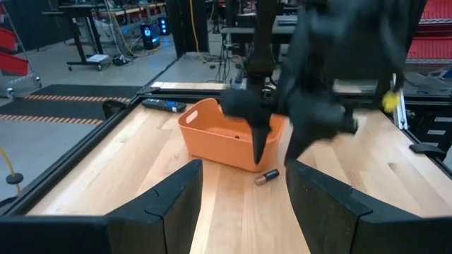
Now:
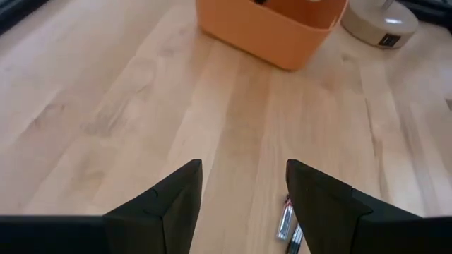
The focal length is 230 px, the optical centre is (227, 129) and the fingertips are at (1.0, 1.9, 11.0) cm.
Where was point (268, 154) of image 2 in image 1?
[247, 237]
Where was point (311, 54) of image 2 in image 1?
[267, 158]
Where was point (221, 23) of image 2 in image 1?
[202, 148]
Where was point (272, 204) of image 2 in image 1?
out of view
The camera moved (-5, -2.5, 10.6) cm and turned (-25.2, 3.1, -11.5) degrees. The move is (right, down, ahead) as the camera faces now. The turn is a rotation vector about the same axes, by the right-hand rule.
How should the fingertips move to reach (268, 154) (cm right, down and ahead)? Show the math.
In image 1: (247, 237)
Lens distortion: small
With the camera's turn undone = (247, 237) rotated by (25.2, -3.1, 11.5) degrees = (223, 130)
Shift in x = 223 - 268 = -45 px
Pixels from centre = 223 - 227 = -4 px
Depth = (focal length * move right - pixels from centre * move ahead) / shift = (230 * (-5) - (-4) * 10.6) / (-45) = (-1150 - (-42.4)) / (-45) = -1107.6 / (-45) = 24.6 cm
Right of the camera = (x - centre x) * depth / focal length = (268 - 227) * 24.6 / 230 = 4.4 cm
Down from the camera = (y - centre y) * depth / focal length = (154 - 129) * 24.6 / 230 = 2.7 cm
Offset = (right, down, depth) - fingertips = (4.4, 2.7, 24.6) - (1.0, 1.9, 11.0) = (3.4, 0.8, 13.6) cm
If I closed now, would that point be between the fingertips? no
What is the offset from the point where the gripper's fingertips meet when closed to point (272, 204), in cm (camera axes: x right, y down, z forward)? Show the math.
In image 1: out of view, so can't triangulate
Depth: about 21.9 cm
Right of the camera = (x - centre x) * depth / focal length = (272 - 227) * 21.9 / 230 = 4.3 cm
Down from the camera = (y - centre y) * depth / focal length = (204 - 129) * 21.9 / 230 = 7.1 cm
Offset = (right, down, depth) - fingertips = (4.3, 7.1, 21.9) - (1.0, 1.9, 11.0) = (3.3, 5.2, 10.9) cm
If I closed now, would that point be between the fingertips? no
